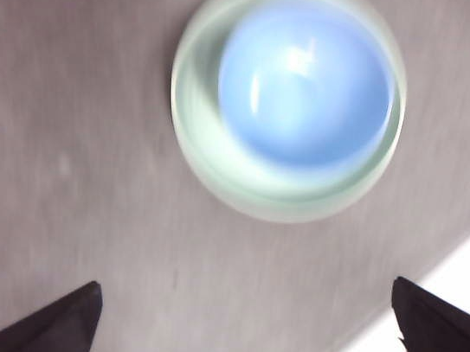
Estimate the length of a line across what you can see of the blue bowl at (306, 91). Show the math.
Actual size ≈ 13.7 cm
Edge pixels: (220, 61), (390, 107)
Size in pixels = sqrt((390 - 220)^2 + (107 - 61)^2) = 176 px
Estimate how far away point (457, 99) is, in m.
0.38
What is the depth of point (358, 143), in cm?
31.8
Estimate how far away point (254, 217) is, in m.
0.35
